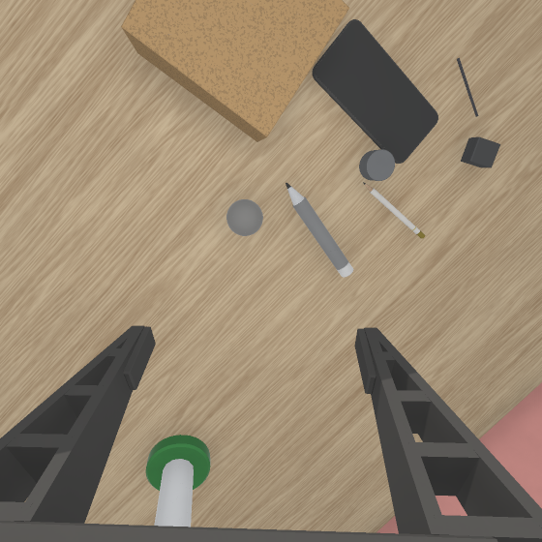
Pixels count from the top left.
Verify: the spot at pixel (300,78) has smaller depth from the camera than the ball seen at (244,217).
Yes
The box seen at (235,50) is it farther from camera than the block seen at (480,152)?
No
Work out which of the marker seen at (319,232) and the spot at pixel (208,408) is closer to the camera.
marker seen at (319,232)
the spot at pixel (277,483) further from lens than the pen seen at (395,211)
Yes
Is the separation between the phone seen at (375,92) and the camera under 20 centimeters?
No
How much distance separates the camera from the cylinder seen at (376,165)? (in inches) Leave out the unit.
16.4
